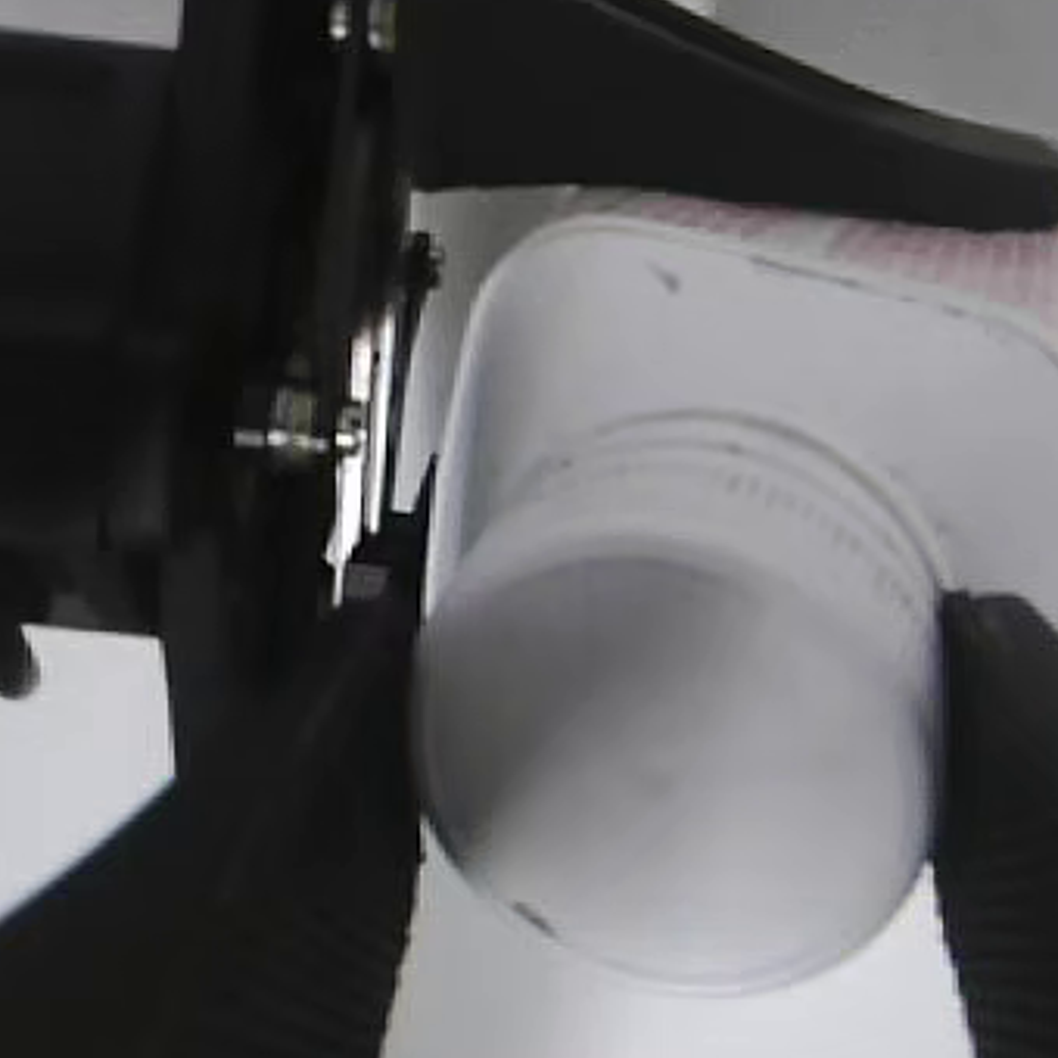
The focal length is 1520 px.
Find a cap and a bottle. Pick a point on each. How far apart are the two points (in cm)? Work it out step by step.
Cap: at (676, 767), depth: about 10.9 cm
Bottle: at (1003, 371), depth: about 12.9 cm
Difference across the image: about 3.9 cm
Depth difference = 12.9 - 10.9 = 2.0 cm
Total distance = sqrt(difference across the image^2 + depth difference^2) = sqrt(3.9^2 + 2.0^2) = 4.4 cm
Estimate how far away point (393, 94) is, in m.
0.153
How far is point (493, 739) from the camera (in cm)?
11.0
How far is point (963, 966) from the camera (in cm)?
11.2
